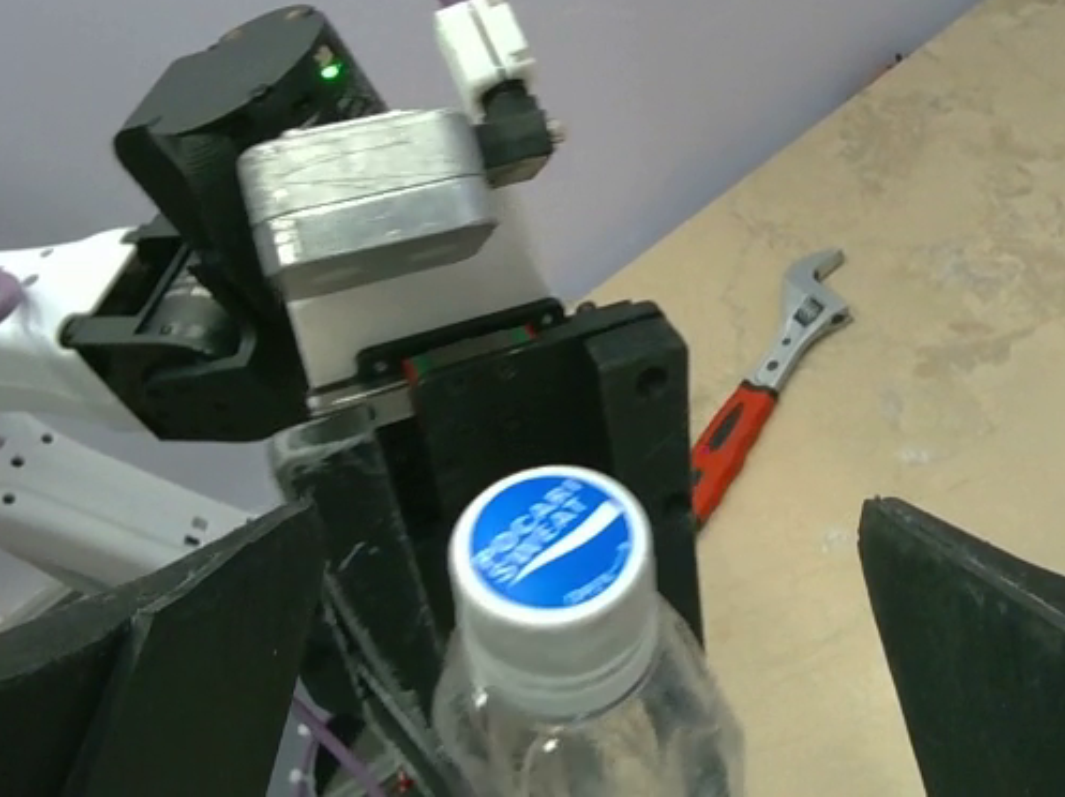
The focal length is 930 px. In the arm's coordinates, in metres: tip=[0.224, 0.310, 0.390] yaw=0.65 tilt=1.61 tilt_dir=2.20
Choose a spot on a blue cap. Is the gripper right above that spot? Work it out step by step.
Blue cap: at (553, 528)
Spot straight below the gripper: (590, 523)
Gap right in the image ≈ 0.001 m
Gap up in the image ≈ -0.009 m
Image right, in the arm's axes = (cos(yaw), sin(yaw)) = (cos(0.65), sin(0.65)) = (0.796, 0.605)
Image up, in the arm's axes = (-sin(yaw), cos(yaw)) = (-0.605, 0.796)
Move = gap right × image right + gap up × image up = 0.001 × (0.796, 0.605) + (-0.009) × (-0.605, 0.796) = (0.006, -0.007) m
Target = tip + move = (0.224, 0.310) + (0.006, -0.007) = (0.230, 0.303) m
Length of the move = √(0.006² + (-0.007)²) = 0.009 m
Lined up (within 0.02 m)? 0.009 < 0.02, so yes
